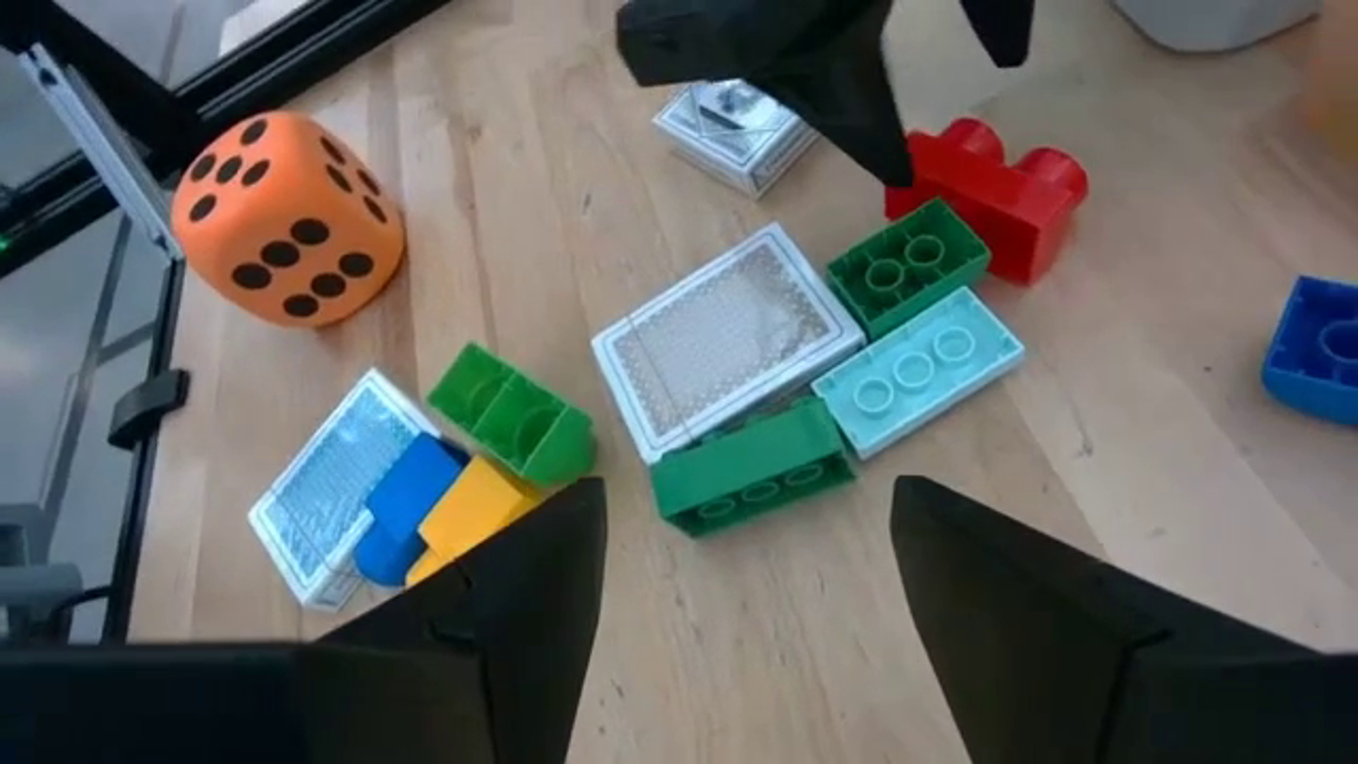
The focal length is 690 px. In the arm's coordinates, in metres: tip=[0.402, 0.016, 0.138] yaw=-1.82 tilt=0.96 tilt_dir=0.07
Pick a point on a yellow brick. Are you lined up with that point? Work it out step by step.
Yellow brick: at (489, 499)
Spot straight below the gripper: (884, 638)
Error right in the image: about -0.131 m
Error up in the image: about 0.051 m
Image right, in the arm's axes = (cos(yaw), sin(yaw)) = (cos(-1.82), sin(-1.82)) = (-0.247, -0.969)
Image up, in the arm's axes = (-sin(yaw), cos(yaw)) = (0.969, -0.247)
Move = error right * image right + error up * image up = -0.131 * (-0.247, -0.969) + 0.051 * (0.969, -0.247) = (0.082, 0.114) m
New position = tip + move = (0.402, 0.016) + (0.082, 0.114) = (0.484, 0.130) m
Distance to move = sqrt(0.082^2 + 0.114^2) = 0.140 m
Lined up (within 0.02 m)? 0.140 >= 0.02, so no
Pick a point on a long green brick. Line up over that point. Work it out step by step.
Long green brick: at (756, 467)
Spot straight below the gripper: (884, 638)
Error right in the image: about -0.028 m
Error up in the image: about 0.049 m
Image right, in the arm's axes = (cos(yaw), sin(yaw)) = (cos(-1.82), sin(-1.82)) = (-0.247, -0.969)
Image up, in the arm's axes = (-sin(yaw), cos(yaw)) = (0.969, -0.247)
Move = error right * image right + error up * image up = -0.028 * (-0.247, -0.969) + 0.049 * (0.969, -0.247) = (0.054, 0.015) m
New position = tip + move = (0.402, 0.016) + (0.054, 0.015) = (0.456, 0.031) m
Distance to move = sqrt(0.054^2 + 0.015^2) = 0.056 m
Lined up to begin with (within 0.02 m)? 0.056 >= 0.02, so no
